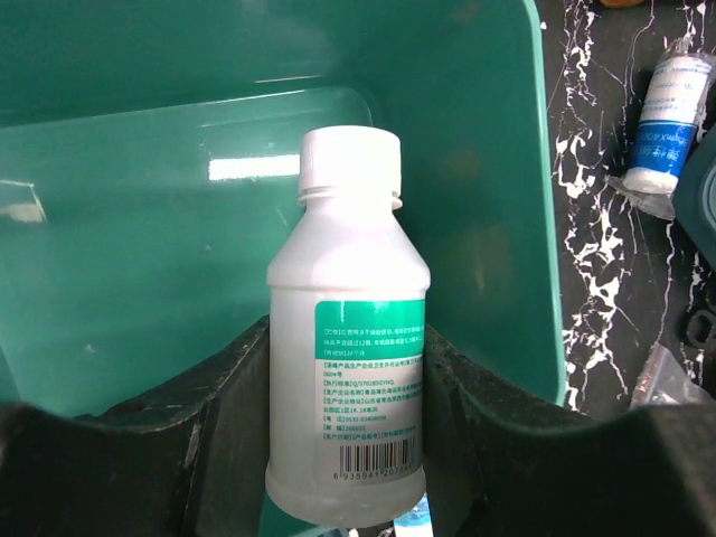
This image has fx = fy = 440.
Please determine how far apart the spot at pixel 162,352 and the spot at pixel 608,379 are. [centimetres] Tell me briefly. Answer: approx 31.2 centimeters
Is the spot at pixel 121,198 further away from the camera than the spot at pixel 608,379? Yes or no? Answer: No.
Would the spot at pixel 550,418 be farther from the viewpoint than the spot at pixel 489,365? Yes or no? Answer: No.
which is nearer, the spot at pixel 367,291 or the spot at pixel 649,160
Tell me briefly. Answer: The spot at pixel 367,291 sits closer.
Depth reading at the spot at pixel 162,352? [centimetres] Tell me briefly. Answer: It's roughly 22.4 centimeters from the lens.
